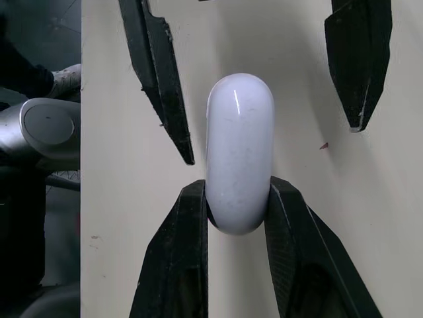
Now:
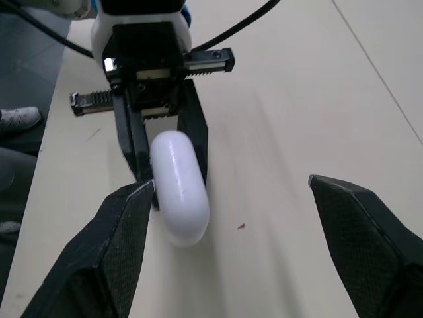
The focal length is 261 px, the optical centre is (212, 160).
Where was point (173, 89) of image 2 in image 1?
out of view
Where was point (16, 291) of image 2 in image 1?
[91, 233]
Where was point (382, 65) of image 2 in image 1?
out of view
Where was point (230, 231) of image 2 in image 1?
[310, 152]
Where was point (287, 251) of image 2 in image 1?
[388, 169]
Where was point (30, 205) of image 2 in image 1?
[84, 148]
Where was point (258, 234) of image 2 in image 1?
[347, 152]
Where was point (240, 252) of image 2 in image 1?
[327, 175]
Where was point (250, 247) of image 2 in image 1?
[338, 169]
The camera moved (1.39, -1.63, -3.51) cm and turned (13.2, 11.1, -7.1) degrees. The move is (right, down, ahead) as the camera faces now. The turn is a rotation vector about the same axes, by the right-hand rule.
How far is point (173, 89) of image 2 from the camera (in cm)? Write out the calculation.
In image 1: out of view, so can't triangulate
Estimated depth ≈ 15.5 cm
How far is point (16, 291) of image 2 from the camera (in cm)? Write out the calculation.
In image 1: (91, 233)
Lens distortion: small
Corrected for the turn = (91, 233) rotated by (-13.2, -11.1, 7.1) degrees = (-9, 295)
Disparity in x = -9 − 16 = -25 px
Pixels from centre = -9 − 212 = -221 px
Depth = (focal length × move right − pixels from centre × move ahead) / disparity = (261 × 1.39 − (-221) × (-3.51)) / (-25) = (362.79 − 775.71) / (-25) = -412.92 / (-25) = 16.5 cm
